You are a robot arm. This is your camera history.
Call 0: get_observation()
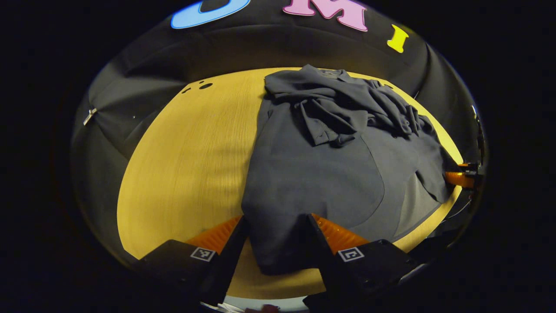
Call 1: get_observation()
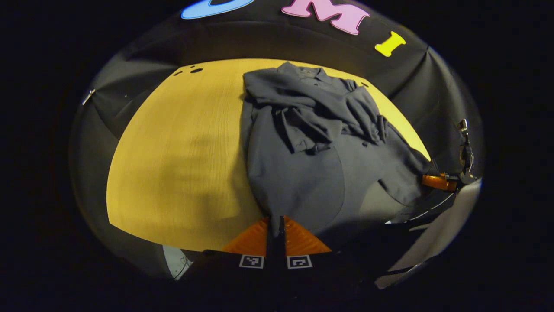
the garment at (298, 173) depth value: 20 centimetres
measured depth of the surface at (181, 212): 14 centimetres
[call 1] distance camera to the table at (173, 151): 19 centimetres
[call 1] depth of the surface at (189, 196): 16 centimetres
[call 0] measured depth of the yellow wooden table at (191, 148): 21 centimetres
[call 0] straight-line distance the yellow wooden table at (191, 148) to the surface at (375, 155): 31 centimetres
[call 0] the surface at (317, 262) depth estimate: 8 centimetres
